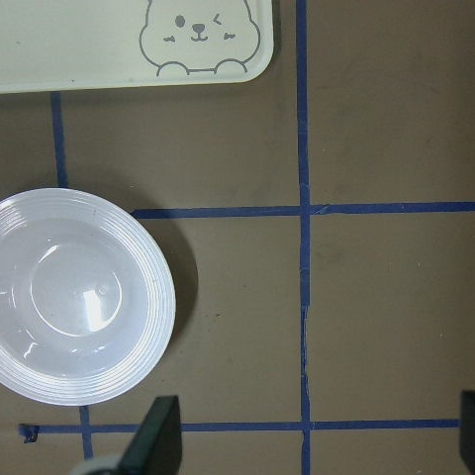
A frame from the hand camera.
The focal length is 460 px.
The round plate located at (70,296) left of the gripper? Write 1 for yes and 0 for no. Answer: 1
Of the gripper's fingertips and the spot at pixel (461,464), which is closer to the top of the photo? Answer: the gripper's fingertips
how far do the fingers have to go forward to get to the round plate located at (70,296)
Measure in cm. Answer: 32.0 centimetres
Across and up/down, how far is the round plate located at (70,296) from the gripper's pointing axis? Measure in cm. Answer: left: 23.6 centimetres, down: 4.0 centimetres
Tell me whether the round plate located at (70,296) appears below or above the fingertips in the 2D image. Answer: above
